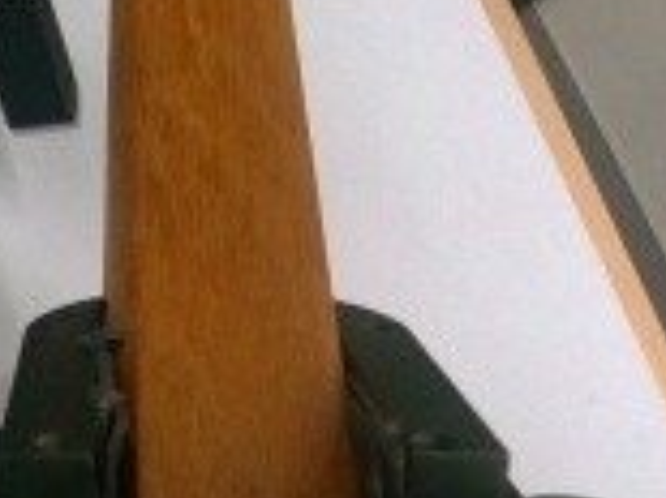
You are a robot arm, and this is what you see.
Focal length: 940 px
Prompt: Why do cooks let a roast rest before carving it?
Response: Resting helps the meat hold on to its juices when it is cut.

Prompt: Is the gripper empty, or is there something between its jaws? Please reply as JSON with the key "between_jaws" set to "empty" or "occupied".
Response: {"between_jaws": "occupied"}

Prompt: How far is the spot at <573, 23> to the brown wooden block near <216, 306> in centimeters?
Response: Approximately 203.8 cm

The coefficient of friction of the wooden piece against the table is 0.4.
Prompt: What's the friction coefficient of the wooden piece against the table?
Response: 0.4

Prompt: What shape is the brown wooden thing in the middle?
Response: Long and straight-sided, like a bar

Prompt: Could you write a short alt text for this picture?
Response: A brown wooden piece sits between two dark green gripper jaws above a white surface.

